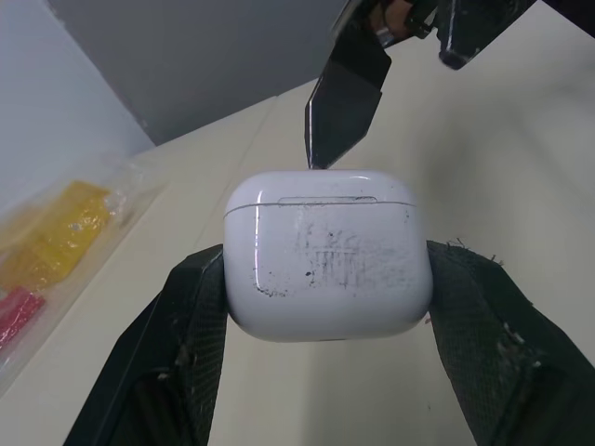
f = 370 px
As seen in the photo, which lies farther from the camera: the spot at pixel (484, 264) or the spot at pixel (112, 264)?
the spot at pixel (112, 264)
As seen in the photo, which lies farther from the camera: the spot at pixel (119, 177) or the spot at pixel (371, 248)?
the spot at pixel (119, 177)
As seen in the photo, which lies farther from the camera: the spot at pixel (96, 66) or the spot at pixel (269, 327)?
the spot at pixel (96, 66)
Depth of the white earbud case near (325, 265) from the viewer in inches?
about 3.2 inches
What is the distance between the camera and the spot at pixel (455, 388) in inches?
about 3.1 inches
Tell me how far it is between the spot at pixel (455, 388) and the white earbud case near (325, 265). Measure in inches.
about 1.5 inches
